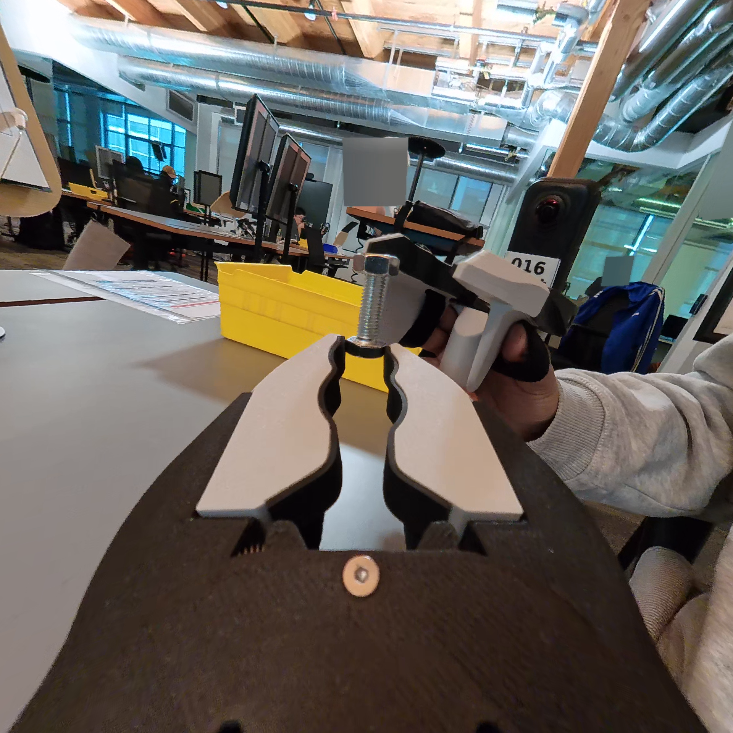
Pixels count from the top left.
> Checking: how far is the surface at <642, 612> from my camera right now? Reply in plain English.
The depth of the surface at <642, 612> is 24.1 centimeters.
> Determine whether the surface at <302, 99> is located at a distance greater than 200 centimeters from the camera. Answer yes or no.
yes
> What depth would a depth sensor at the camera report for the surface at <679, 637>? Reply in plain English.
The z-distance from the camera to the surface at <679, 637> is 21.3 centimeters.
